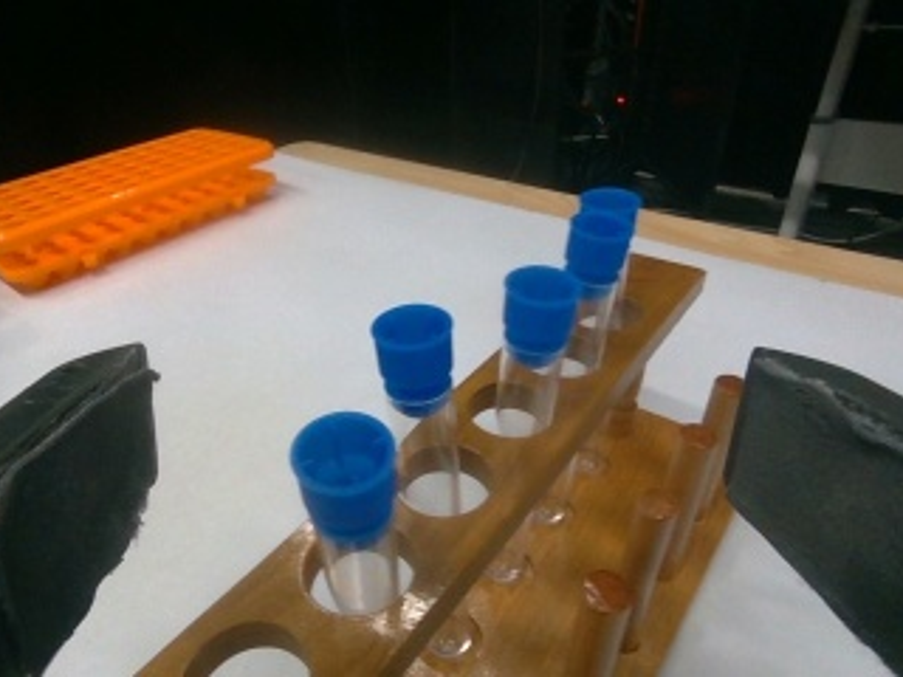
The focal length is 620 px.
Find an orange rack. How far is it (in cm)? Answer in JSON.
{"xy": [63, 218], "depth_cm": 42.8}
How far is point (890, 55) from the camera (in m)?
1.430
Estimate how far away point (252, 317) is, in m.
0.381
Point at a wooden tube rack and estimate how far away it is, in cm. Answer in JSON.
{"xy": [266, 613], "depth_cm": 11.5}
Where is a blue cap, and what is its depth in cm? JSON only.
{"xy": [342, 449], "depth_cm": 10.1}
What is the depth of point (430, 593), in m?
0.117
